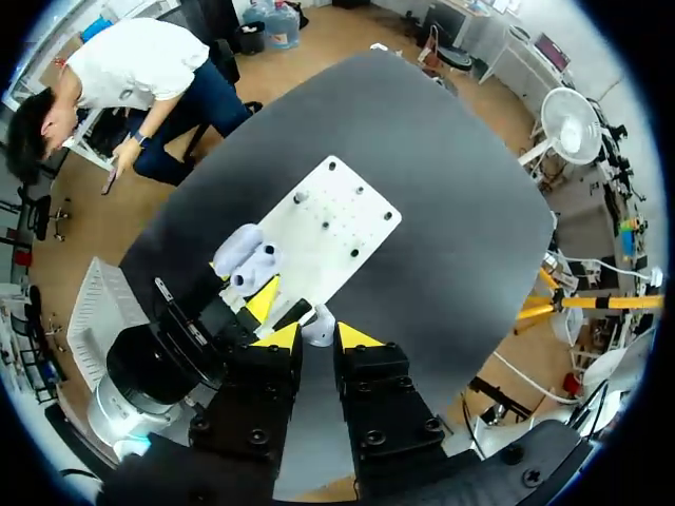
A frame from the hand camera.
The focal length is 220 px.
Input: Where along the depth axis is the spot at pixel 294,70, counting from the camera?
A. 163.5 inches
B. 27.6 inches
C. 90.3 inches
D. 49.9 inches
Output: D. 49.9 inches
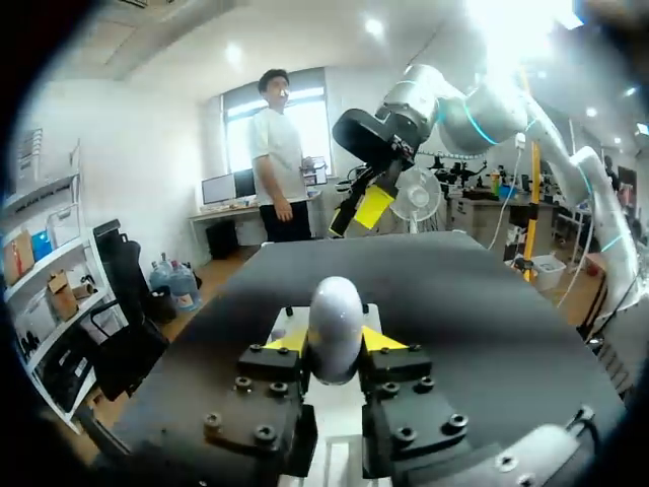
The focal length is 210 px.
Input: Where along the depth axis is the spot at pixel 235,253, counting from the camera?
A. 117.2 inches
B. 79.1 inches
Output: A. 117.2 inches
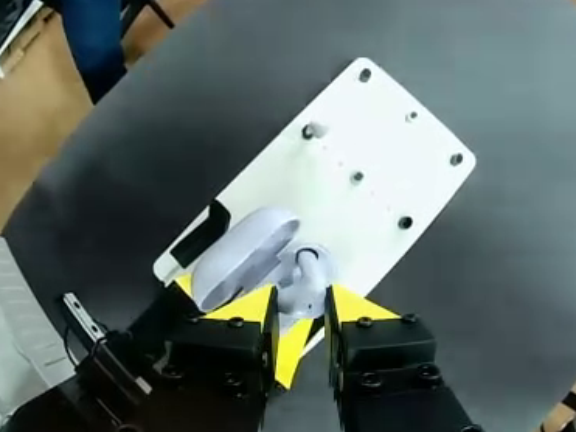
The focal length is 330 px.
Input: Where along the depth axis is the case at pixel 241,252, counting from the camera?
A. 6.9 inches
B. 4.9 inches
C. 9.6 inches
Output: B. 4.9 inches
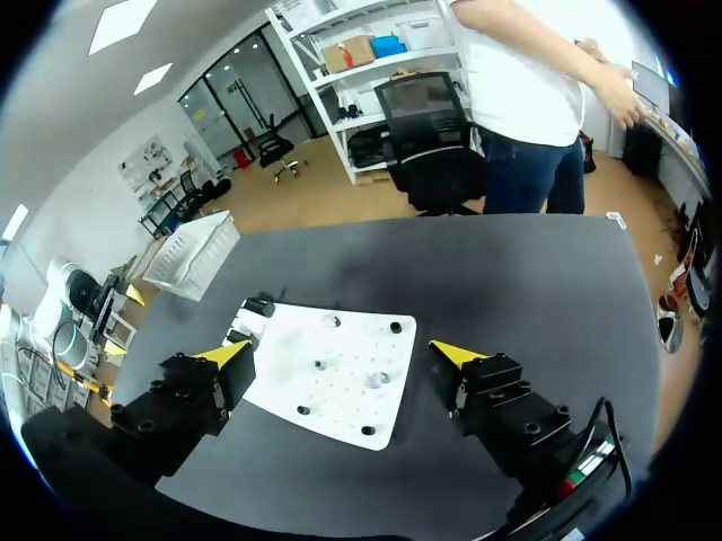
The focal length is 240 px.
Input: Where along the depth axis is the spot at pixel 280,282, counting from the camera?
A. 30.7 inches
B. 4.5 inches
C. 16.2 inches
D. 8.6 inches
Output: C. 16.2 inches
